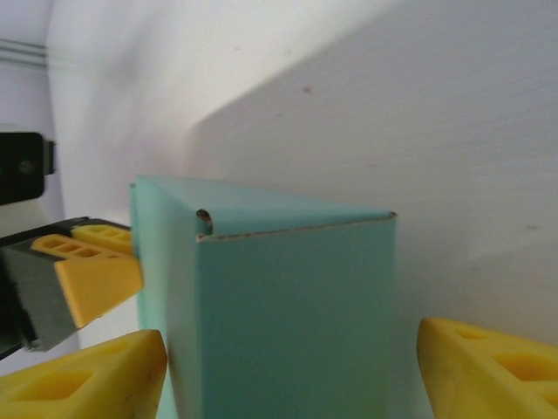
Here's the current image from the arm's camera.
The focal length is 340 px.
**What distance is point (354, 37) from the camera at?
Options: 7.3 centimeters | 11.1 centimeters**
11.1 centimeters

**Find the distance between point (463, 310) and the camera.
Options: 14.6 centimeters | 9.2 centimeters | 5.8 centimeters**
9.2 centimeters

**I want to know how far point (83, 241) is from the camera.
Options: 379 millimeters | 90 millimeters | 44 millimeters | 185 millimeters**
185 millimeters

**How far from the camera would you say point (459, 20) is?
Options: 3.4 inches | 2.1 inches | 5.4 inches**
3.4 inches

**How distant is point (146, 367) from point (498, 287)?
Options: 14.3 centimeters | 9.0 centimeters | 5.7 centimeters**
9.0 centimeters

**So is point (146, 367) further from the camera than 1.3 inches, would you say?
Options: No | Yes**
Yes

